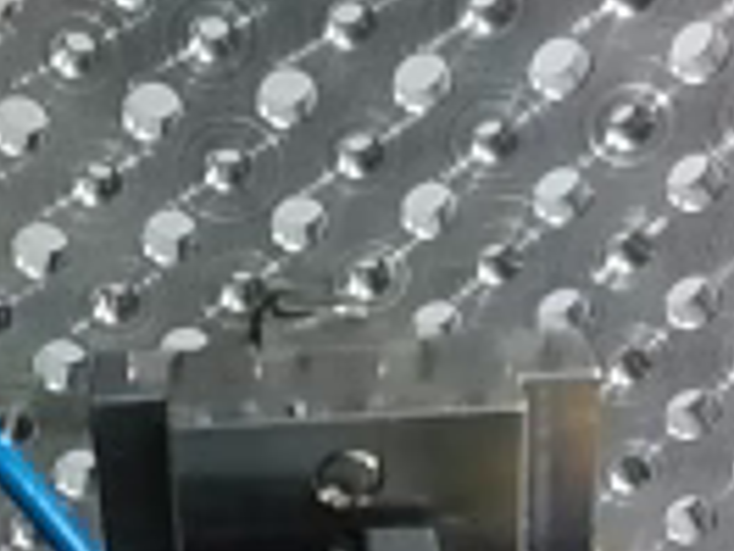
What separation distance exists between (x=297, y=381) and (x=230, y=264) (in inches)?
5.00

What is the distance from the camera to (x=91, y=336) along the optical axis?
257 mm

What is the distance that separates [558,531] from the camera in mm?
132

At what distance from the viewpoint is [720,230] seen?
0.848 feet

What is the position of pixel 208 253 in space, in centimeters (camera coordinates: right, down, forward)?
(-2.4, -0.3, 25.3)

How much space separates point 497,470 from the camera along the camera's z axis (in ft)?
0.406

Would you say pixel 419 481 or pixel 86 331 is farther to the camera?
pixel 86 331

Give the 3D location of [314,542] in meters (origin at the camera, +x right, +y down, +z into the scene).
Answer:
(-0.004, 0.020, 0.127)

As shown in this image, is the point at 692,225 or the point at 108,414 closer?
the point at 108,414

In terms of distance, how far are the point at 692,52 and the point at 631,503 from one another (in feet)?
0.245

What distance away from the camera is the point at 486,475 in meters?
0.124

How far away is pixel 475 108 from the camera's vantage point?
0.248 meters

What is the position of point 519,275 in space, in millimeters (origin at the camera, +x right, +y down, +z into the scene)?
(23, 0, 259)

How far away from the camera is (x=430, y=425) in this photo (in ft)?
0.403

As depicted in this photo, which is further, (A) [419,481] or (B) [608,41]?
(B) [608,41]

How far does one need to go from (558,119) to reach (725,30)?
26 mm

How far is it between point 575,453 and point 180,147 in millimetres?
129

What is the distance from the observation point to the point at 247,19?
0.240m

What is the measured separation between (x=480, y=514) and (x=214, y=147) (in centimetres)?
13.1

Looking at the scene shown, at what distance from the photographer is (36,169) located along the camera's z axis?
9.68 inches
